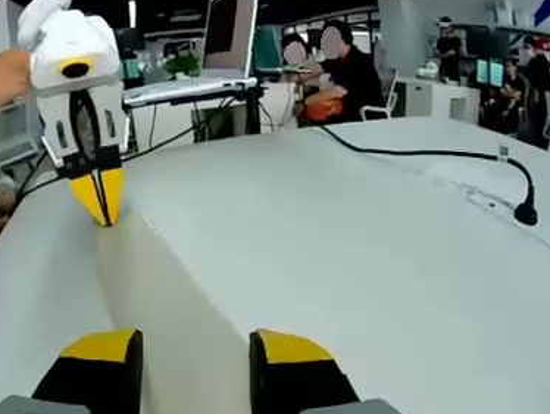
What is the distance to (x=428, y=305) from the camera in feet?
0.66

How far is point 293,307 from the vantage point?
0.21 m

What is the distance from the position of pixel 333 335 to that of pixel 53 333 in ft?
0.61

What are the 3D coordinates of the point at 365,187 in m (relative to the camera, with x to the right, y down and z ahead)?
(0.119, -0.023, 0.394)

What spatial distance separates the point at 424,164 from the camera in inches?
19.04

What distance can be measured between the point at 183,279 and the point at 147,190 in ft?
0.68

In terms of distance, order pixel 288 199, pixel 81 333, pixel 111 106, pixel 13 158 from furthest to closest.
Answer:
pixel 13 158 → pixel 288 199 → pixel 111 106 → pixel 81 333

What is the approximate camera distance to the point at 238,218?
322 millimetres

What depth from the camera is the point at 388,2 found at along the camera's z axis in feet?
14.95

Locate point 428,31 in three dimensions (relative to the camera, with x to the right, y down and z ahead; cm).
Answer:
(281.4, -280.7, 421.6)

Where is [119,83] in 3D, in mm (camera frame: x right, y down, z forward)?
(-136, -114, 240)

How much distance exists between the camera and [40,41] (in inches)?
6.45

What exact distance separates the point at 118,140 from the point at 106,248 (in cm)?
10.4

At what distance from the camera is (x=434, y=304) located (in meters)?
0.20

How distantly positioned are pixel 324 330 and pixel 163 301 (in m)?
0.11

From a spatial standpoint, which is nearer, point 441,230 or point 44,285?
point 44,285

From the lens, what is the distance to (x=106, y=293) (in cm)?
20.6

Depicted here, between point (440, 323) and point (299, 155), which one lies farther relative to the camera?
point (299, 155)

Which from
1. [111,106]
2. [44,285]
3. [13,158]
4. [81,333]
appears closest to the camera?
[81,333]

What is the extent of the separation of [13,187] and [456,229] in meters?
1.24

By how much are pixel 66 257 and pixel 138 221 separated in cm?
8.9

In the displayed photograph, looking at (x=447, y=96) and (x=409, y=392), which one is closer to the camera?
(x=409, y=392)

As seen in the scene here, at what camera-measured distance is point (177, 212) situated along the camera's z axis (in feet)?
1.09
